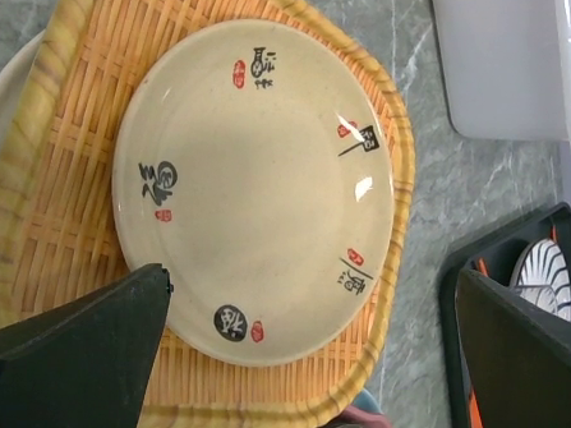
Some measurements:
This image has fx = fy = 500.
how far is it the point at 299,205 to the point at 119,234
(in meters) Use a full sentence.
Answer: The distance from the point at 299,205 to the point at 119,234 is 0.092 m.
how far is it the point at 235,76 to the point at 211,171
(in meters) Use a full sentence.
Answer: The distance from the point at 235,76 to the point at 211,171 is 0.045 m.
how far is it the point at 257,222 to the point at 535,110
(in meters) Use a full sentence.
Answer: The distance from the point at 257,222 to the point at 535,110 is 0.280 m.
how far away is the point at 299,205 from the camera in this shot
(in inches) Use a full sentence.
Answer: In this image, the depth of the point at 299,205 is roughly 9.6 in.
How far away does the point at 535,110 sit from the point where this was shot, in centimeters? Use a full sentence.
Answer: Seen from the camera, the point at 535,110 lies at a depth of 38.6 cm.
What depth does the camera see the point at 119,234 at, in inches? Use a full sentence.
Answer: The point at 119,234 sits 7.0 in from the camera.
